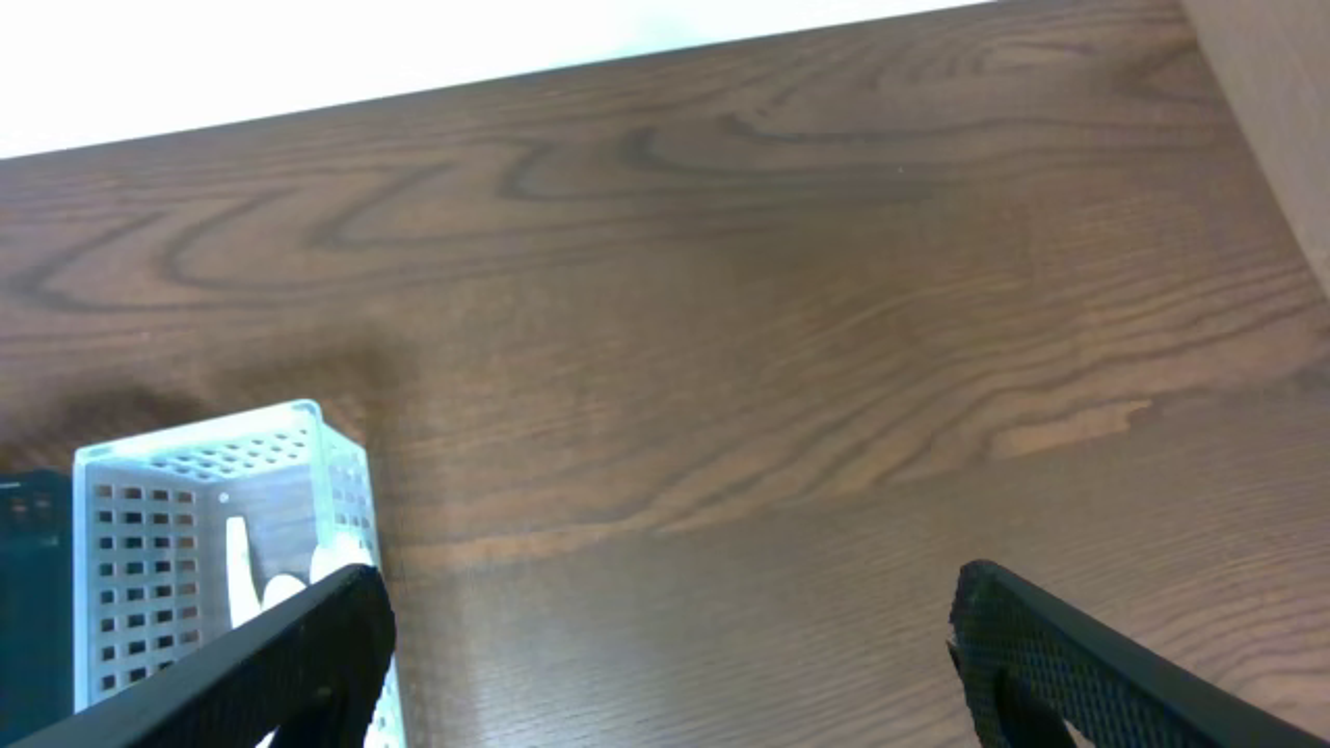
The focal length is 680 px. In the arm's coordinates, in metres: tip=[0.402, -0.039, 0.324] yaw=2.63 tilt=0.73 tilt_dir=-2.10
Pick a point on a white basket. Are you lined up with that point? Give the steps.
White basket: at (260, 466)
Going straight down, the gripper lands at: (649, 590)
Gap right in the picture ≈ -0.242 m
Gap up in the picture ≈ 0.069 m
Picture right, in the arm's axes = (cos(yaw), sin(yaw)) = (cos(2.63), sin(2.63)) = (-0.872, 0.490)
Picture up, in the arm's axes = (-sin(yaw), cos(yaw)) = (-0.490, -0.872)
Move = gap right * picture right + gap up * picture up = -0.242 * (-0.872, 0.490) + 0.069 * (-0.490, -0.872) = (0.177, -0.179) m
Goal = tip + move = (0.402, -0.039) + (0.177, -0.179) = (0.579, -0.218) m
Length of the move = sqrt(0.177^2 + (-0.179)^2) = 0.252 m
Lined up (within 0.02 m)? 0.252 >= 0.02, so no
